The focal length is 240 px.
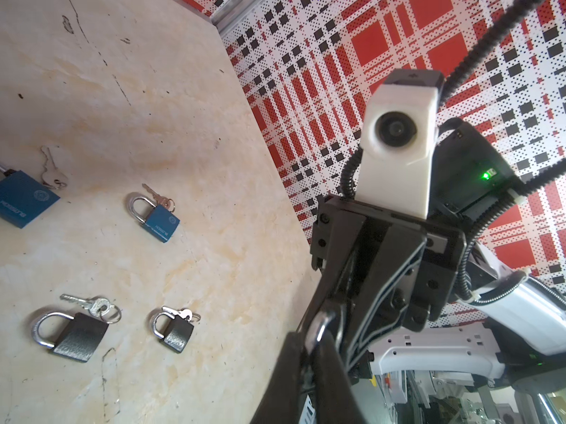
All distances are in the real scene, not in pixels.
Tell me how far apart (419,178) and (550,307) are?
0.930ft

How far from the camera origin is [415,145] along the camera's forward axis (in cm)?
11.5

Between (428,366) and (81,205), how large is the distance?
0.508 meters

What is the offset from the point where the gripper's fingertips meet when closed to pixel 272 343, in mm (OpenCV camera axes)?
(-26, 176, 349)

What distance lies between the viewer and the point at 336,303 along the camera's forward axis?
0.335ft

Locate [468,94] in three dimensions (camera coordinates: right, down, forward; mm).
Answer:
(422, -250, 498)

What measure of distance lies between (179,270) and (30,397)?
0.513 ft

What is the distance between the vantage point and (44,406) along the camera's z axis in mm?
215

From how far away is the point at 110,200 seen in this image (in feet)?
0.993

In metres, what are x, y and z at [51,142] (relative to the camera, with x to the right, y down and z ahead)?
(-0.239, -0.068, 0.276)

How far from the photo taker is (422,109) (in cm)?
10.6

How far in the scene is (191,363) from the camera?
0.317 metres

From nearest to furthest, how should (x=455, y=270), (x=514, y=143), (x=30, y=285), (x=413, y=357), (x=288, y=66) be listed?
1. (x=455, y=270)
2. (x=30, y=285)
3. (x=413, y=357)
4. (x=514, y=143)
5. (x=288, y=66)

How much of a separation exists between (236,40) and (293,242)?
559mm

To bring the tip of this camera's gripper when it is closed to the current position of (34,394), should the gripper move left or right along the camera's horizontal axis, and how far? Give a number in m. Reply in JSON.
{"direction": "left", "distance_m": 0.204}

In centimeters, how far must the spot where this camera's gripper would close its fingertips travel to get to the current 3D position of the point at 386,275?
5.4

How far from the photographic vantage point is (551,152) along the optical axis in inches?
18.21

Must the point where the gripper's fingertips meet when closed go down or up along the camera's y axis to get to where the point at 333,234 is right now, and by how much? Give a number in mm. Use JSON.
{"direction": "up", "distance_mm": 37}

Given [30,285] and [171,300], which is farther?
[171,300]

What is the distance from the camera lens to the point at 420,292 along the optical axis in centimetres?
15.2

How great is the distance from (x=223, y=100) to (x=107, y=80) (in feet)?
0.813

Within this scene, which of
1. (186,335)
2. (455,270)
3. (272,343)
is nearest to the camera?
(455,270)

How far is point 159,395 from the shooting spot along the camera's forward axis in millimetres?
278

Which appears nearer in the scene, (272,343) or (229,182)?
(272,343)

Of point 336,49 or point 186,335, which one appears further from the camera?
point 336,49

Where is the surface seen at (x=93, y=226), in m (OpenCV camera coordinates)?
(-0.202, 0.015, 0.281)

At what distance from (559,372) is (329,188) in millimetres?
541
